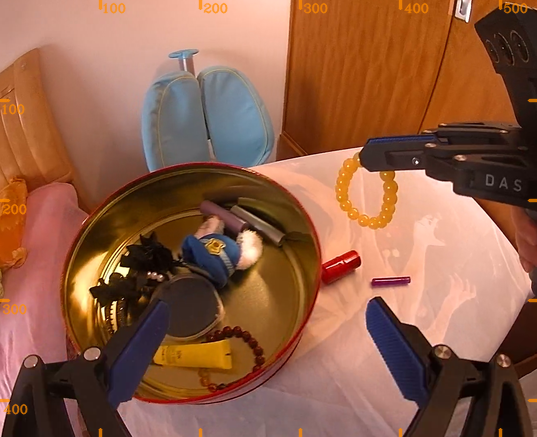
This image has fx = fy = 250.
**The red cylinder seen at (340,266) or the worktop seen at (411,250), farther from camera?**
the worktop

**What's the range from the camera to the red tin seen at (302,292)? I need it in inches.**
10.8 inches

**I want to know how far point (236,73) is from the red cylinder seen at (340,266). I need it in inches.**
26.9 inches

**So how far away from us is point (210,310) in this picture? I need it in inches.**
9.3 inches

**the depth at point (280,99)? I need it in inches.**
46.3 inches

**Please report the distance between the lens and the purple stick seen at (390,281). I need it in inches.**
11.7 inches

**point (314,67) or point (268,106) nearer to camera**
point (314,67)

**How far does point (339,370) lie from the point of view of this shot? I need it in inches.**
8.9 inches

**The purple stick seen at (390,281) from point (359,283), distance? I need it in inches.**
1.8 inches

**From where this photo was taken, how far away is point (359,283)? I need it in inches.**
11.9 inches

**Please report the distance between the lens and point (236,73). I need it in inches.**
27.5 inches

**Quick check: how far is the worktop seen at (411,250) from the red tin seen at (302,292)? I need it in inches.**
7.9 inches

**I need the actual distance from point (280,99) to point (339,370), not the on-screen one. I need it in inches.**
48.1 inches

